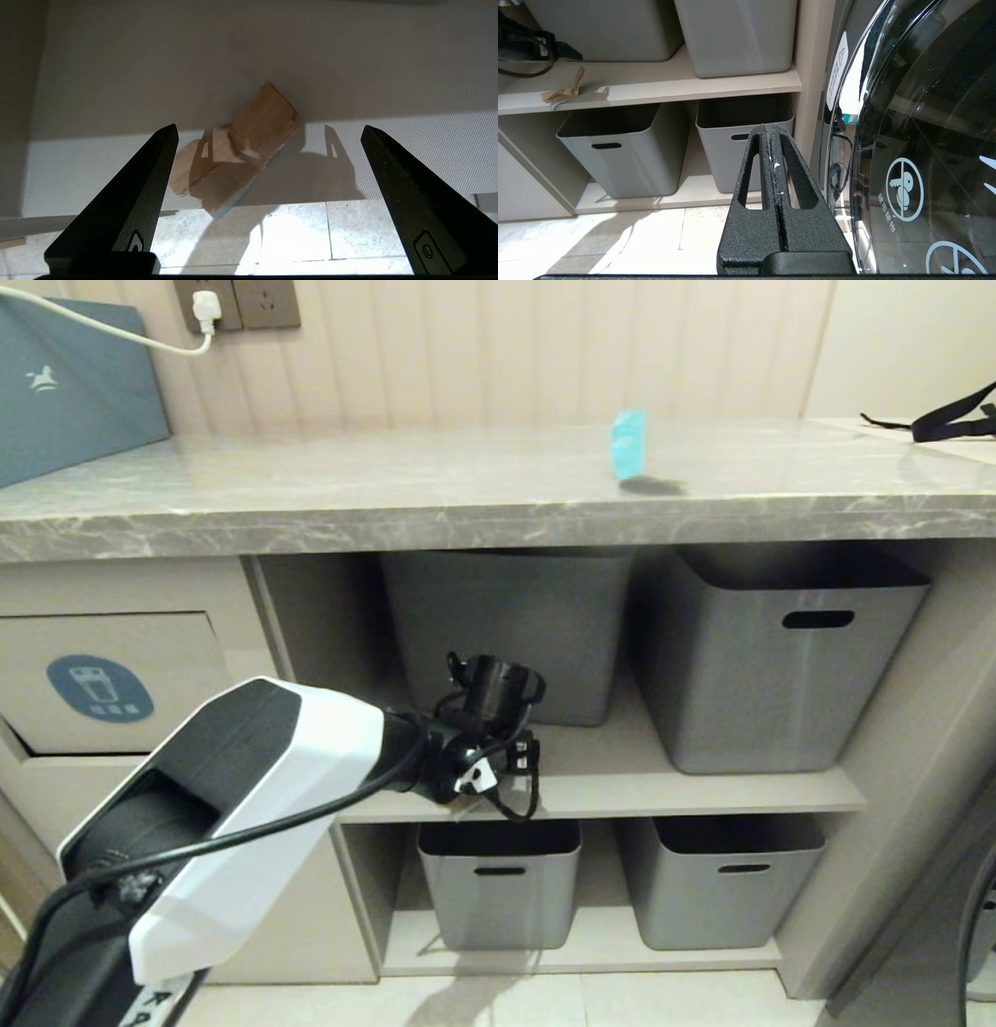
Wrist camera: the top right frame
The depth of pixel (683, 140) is 94 cm.
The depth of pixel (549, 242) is 78 cm.
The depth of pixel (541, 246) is 77 cm.
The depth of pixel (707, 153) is 69 cm.
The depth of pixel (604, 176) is 74 cm.
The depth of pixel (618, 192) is 80 cm.
